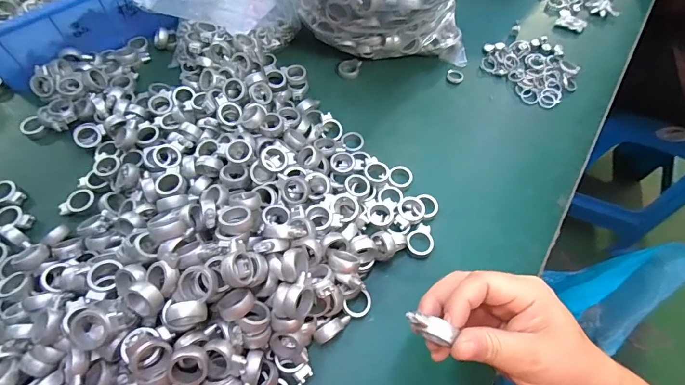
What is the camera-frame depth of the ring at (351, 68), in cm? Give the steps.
Edge pixels: (337, 68), (360, 68)
Real size parallel to the image plane ≈ 3.0 cm
Size in the image = 360 - 337 = 23 px
Focal length ≈ 380 px
Distance = focal length × real size / size in the image = 380 × 3.0 / 23 = 49.6 cm
